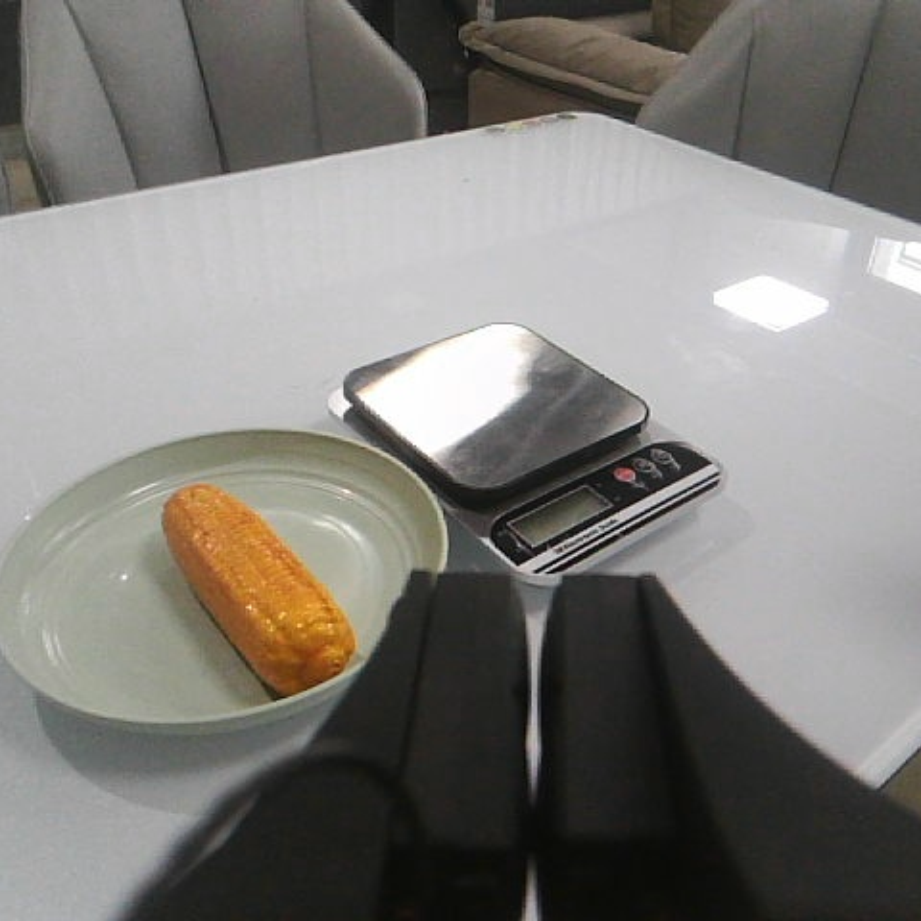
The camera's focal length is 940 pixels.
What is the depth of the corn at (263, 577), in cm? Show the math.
Physical size ≈ 4.1 cm
Edges: (213, 616), (294, 554)
Apparent size = √((294 - 213)² + (616 - 554)²) = 102 px
Depth = focal length · physical size / apparent size = 940 · 4.1 / 102 = 37.8 cm
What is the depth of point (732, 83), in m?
1.139
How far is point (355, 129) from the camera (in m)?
1.231
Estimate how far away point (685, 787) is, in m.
0.074
